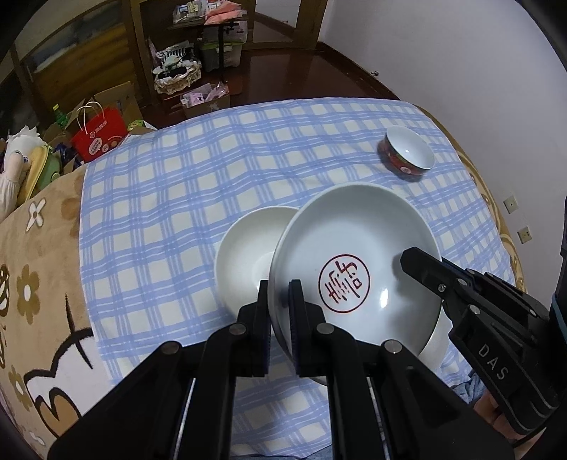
Of the point at 140,304 and the point at 370,205, the more remote from the camera is the point at 140,304.
The actual distance between the point at 314,299 and the point at 175,88 is close to 1204 millimetres.
The camera is separated from the point at 119,291 by 227 millimetres.
Along the camera's viewing axis, the point at 123,207 is 278 millimetres out.
In this image, the depth of the point at 314,299 is roughly 138 millimetres.
From the lens, the point at 374,302 is about 147 millimetres away.
Relative to the camera, the point at 175,88 sits at a depth of 857 millimetres.
